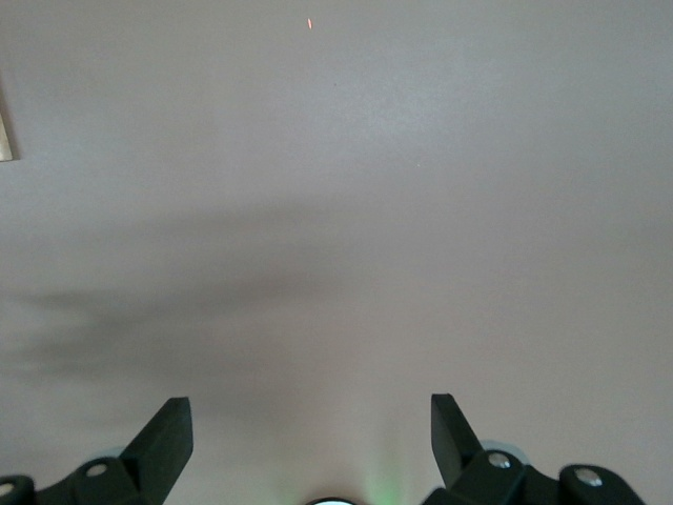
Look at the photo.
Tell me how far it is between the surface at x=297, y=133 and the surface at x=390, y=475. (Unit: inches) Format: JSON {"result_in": 22.6}
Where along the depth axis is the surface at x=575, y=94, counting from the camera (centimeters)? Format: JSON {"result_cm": 54.6}
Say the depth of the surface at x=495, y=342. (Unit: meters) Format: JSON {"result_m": 0.632}
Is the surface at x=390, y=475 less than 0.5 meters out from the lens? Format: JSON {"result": false}
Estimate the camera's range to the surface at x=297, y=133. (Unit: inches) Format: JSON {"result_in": 21.7}
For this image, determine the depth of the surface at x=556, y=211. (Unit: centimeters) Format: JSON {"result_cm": 58.5}
